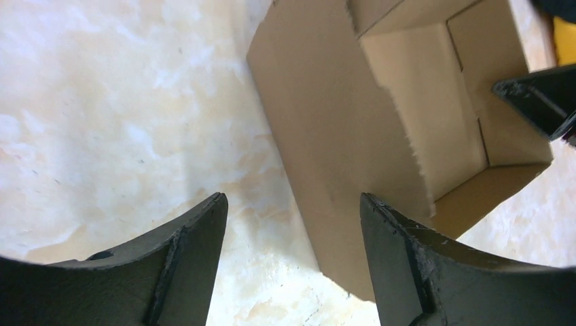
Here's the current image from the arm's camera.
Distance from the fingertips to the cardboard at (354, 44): seventy-nine millimetres.
